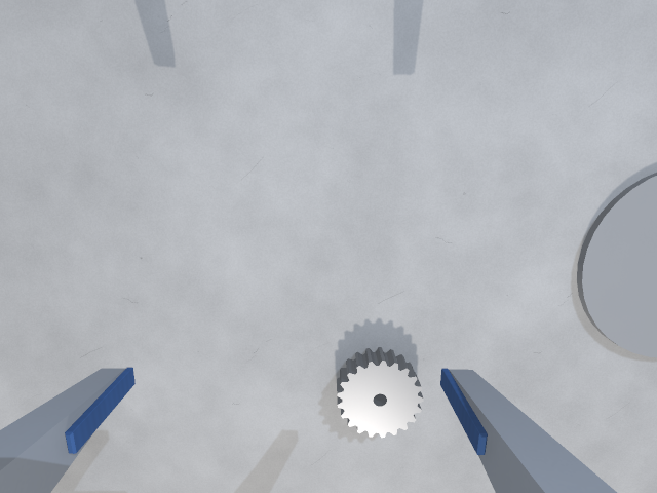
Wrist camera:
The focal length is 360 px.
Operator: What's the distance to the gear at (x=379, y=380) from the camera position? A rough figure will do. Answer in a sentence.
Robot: It's about 0.18 metres away.
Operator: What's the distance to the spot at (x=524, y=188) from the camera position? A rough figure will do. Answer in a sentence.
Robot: It's about 0.17 metres away.
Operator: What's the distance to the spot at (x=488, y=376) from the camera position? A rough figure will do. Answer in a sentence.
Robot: It's about 0.19 metres away.
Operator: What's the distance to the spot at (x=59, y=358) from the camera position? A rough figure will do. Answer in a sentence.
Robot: It's about 0.19 metres away.
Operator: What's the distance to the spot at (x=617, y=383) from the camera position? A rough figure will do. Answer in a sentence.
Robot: It's about 0.19 metres away.
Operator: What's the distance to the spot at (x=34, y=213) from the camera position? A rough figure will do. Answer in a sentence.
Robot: It's about 0.18 metres away.
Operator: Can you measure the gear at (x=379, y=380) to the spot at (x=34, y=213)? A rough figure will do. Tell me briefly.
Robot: Just about 0.19 metres.
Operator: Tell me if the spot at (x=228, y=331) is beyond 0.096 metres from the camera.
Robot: yes
